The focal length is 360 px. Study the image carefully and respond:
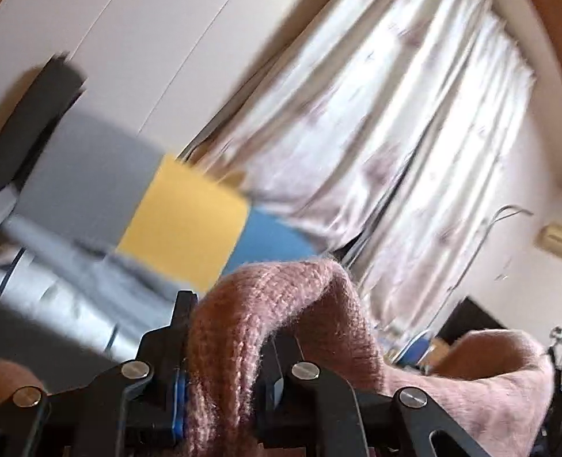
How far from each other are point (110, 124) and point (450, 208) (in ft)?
5.97

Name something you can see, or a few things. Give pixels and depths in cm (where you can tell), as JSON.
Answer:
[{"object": "pink knitted sweater", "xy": [275, 321]}, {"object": "pale curtains", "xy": [390, 103], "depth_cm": 147.8}]

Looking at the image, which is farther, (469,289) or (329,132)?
(469,289)

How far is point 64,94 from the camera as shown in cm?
96.7

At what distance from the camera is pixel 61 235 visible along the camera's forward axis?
0.96m

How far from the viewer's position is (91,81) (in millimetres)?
1080

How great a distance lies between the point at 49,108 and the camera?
94.6 centimetres

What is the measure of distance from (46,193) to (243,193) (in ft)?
2.42

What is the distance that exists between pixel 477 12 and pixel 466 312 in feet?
6.92

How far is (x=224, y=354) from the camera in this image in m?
0.09

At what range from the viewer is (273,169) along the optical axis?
4.589 ft

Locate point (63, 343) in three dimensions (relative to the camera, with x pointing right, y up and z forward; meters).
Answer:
(-0.390, -0.222, 0.543)

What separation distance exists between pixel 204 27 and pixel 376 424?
1420 millimetres

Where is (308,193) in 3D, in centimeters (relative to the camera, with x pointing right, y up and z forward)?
(12.0, 14.5, 151.0)

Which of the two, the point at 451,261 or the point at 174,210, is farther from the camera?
the point at 451,261

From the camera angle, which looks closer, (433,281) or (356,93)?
(356,93)

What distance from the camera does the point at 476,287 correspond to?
8.077 ft

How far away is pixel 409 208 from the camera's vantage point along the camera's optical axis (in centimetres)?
175.7
